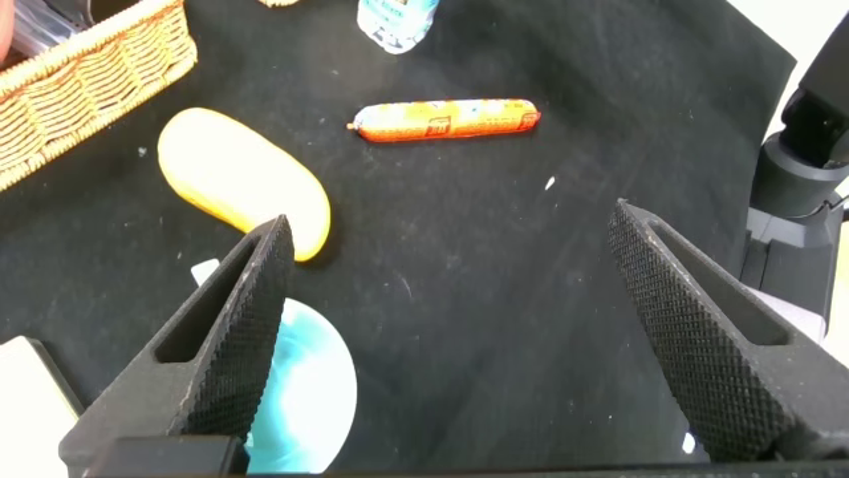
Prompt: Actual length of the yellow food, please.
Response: 11.2 cm

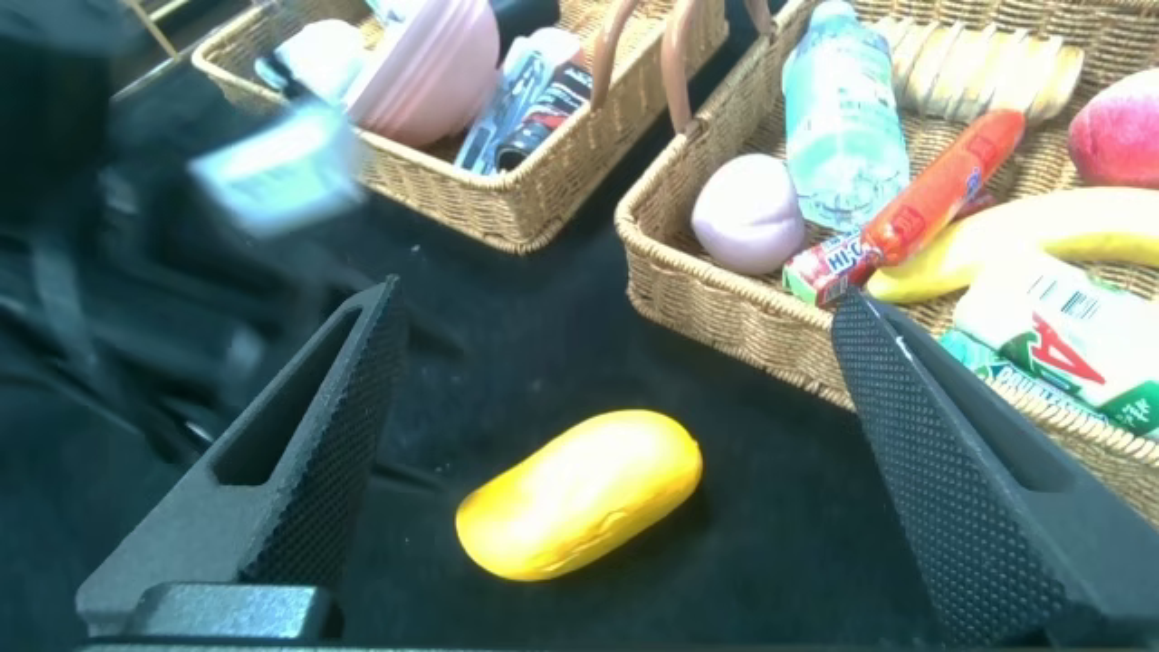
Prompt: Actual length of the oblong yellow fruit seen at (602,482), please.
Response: 11.3 cm

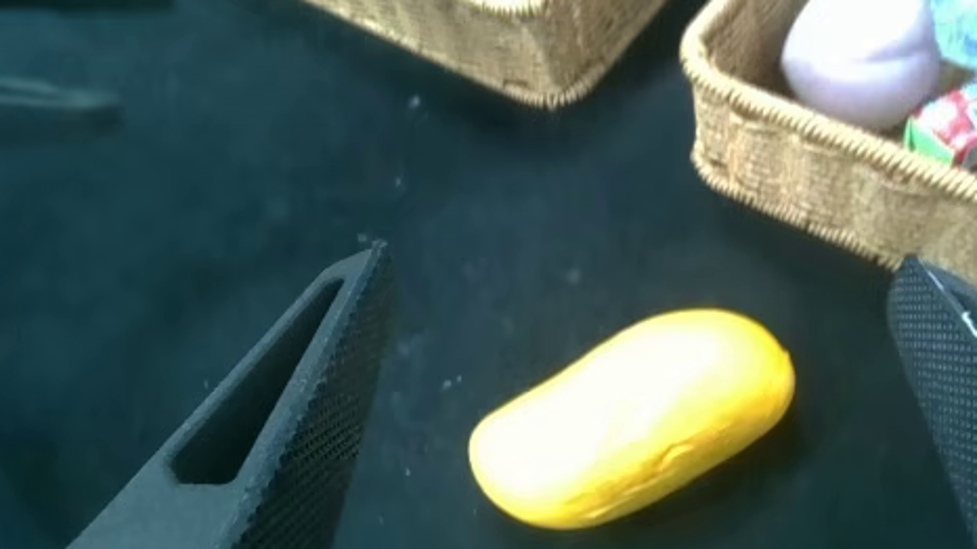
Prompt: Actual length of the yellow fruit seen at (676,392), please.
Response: 11.3 cm

